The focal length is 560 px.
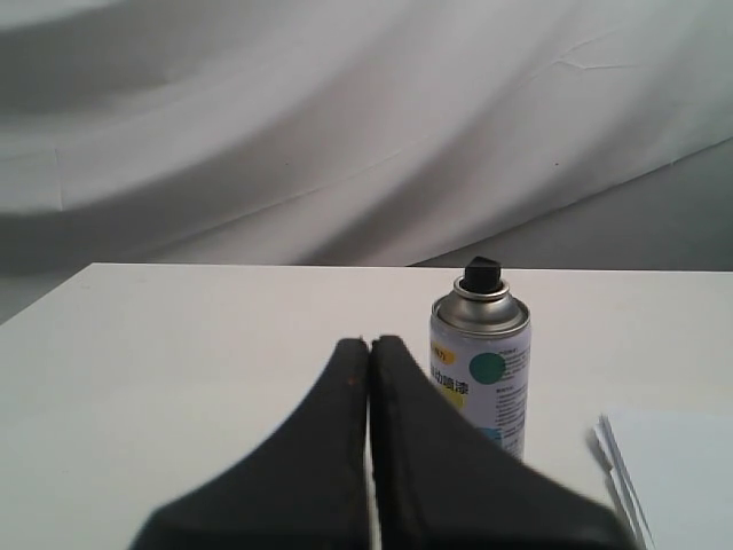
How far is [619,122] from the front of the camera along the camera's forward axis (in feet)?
2.825

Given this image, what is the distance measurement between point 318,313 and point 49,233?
0.632 m

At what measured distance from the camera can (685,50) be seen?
2.718 feet

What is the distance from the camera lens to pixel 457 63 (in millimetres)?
840

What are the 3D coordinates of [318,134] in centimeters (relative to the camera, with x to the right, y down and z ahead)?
(-7.2, -18.3, 89.6)

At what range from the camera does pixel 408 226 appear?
0.952m

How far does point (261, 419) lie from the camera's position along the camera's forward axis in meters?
0.450

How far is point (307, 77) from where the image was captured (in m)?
0.866

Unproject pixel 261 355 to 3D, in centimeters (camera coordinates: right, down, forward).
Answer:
(-9.8, 10.1, 53.8)

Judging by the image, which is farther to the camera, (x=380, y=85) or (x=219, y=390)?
(x=380, y=85)

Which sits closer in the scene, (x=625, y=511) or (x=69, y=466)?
(x=625, y=511)

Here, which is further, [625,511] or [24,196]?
[24,196]

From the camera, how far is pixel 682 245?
3.039ft

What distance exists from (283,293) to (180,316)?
4.56 inches

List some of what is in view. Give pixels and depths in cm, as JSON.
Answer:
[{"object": "paper", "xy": [676, 482], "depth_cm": 37.0}, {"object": "nozzle", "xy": [481, 274], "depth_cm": 30.9}, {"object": "spray can", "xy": [481, 367], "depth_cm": 29.3}]

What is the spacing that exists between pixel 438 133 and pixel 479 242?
0.656ft

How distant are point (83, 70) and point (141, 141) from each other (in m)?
0.136

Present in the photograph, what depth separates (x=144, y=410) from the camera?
1.534ft
